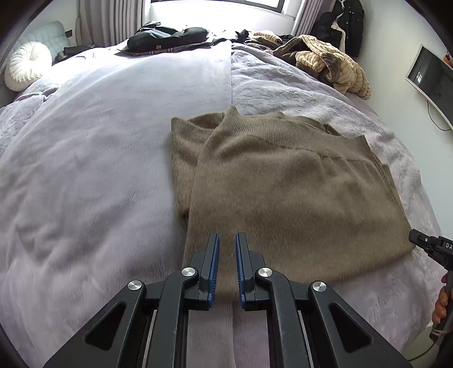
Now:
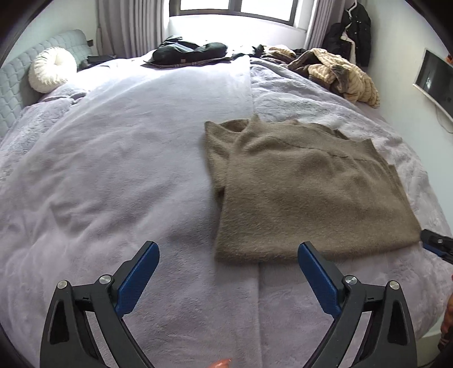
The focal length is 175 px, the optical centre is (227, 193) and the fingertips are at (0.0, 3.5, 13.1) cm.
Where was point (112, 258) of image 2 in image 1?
[75, 296]
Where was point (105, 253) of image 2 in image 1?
[67, 289]
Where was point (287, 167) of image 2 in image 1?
[269, 176]
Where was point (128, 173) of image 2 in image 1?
[83, 189]
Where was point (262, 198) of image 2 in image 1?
[237, 221]
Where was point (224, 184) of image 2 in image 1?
[188, 206]
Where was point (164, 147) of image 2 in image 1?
[123, 154]
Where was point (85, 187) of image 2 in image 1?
[44, 208]
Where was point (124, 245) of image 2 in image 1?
[85, 280]
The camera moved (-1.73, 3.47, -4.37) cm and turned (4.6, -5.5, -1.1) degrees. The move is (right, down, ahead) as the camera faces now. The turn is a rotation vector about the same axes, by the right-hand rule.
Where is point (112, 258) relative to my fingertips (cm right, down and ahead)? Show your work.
Same point in image 1: (75, 296)
Lens distortion: too large to triangulate
Depth by eye: about 14.4 cm
Right of the camera: about -11.9 cm
Down from the camera: about 6.7 cm
From the fingertips = (right, down, depth) - fingertips = (-11.9, 6.7, 14.4) - (0.0, 3.5, 13.1) = (-11.9, 3.2, 1.3) cm
Between the fingers? no
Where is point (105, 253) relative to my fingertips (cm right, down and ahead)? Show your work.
Same point in image 1: (67, 289)
Lens distortion: too large to triangulate
Depth by eye: about 14.6 cm
Right of the camera: about -13.1 cm
Down from the camera: about 6.4 cm
From the fingertips = (right, down, depth) - fingertips = (-13.1, 6.4, 14.6) - (0.0, 3.5, 13.1) = (-13.1, 2.9, 1.5) cm
Between the fingers? no
